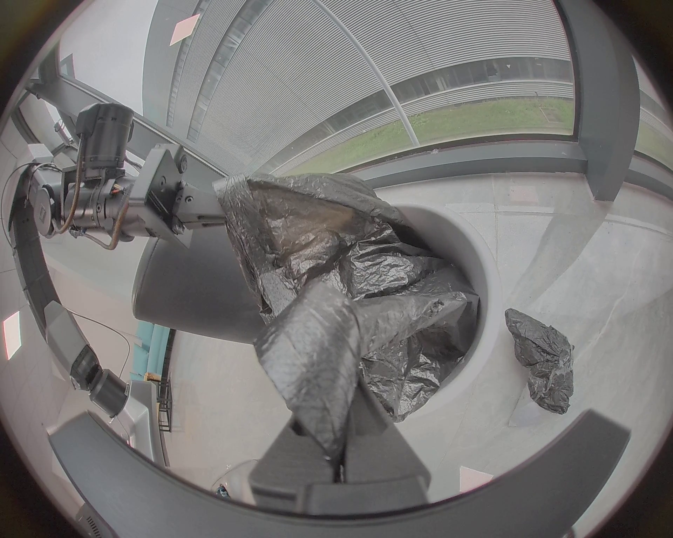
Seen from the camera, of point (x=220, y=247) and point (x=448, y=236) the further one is point (x=220, y=247).
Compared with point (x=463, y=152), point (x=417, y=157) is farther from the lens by 91 mm.
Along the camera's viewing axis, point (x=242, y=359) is 741 mm out.
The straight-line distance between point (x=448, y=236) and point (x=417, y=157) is 417 mm.
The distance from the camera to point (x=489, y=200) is 321 mm.
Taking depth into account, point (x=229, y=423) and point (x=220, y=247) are 916 mm apart.
